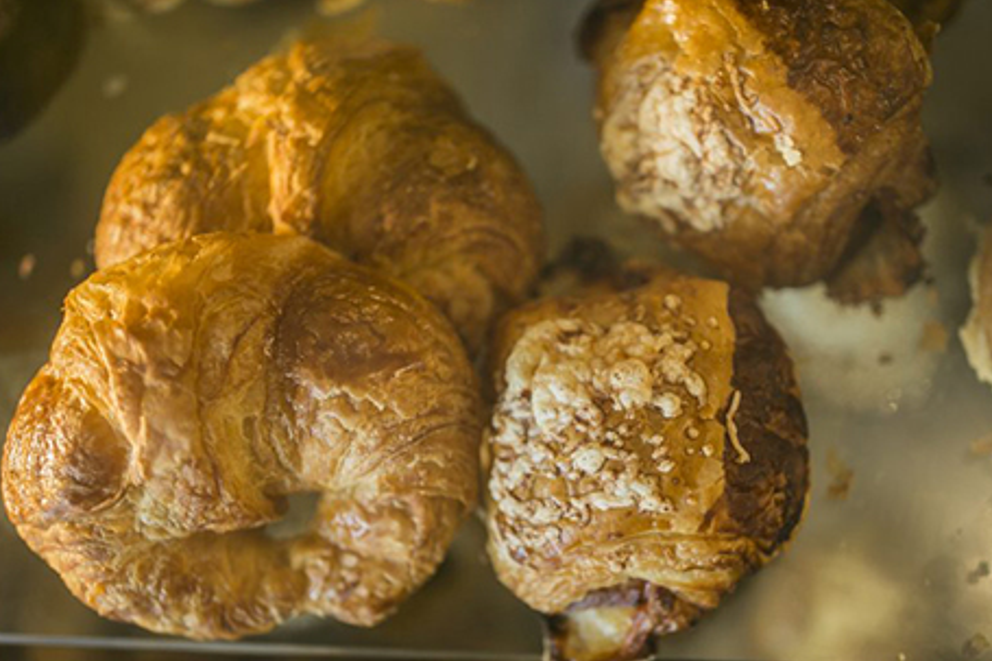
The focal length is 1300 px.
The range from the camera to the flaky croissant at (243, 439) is 33.8 cm.
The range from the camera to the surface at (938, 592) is 39.6 cm.
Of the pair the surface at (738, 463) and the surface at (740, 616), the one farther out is the surface at (740, 616).
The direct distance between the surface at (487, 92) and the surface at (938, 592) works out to 21.8 cm.
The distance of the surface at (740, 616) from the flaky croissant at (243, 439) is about 17.3 cm.
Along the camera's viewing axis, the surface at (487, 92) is 43.5 cm out.
